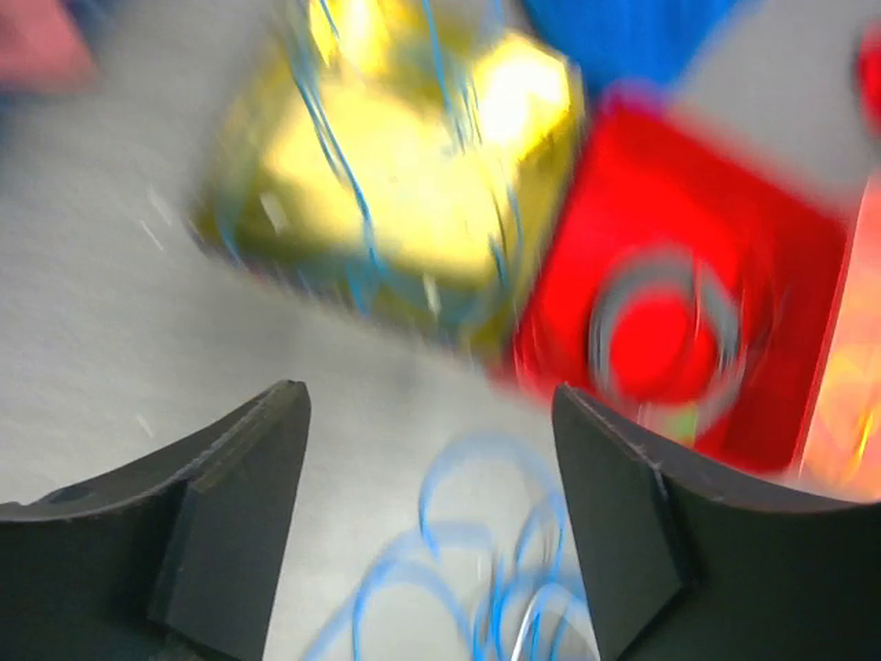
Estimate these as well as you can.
If only the right half of the picture were blacked out, would the red box at (653,189) be mostly blacked out too?
yes
One statement says the red box at (653,189) is right of the image centre; another says it is left. Which should be rejected, the first or the second?
the second
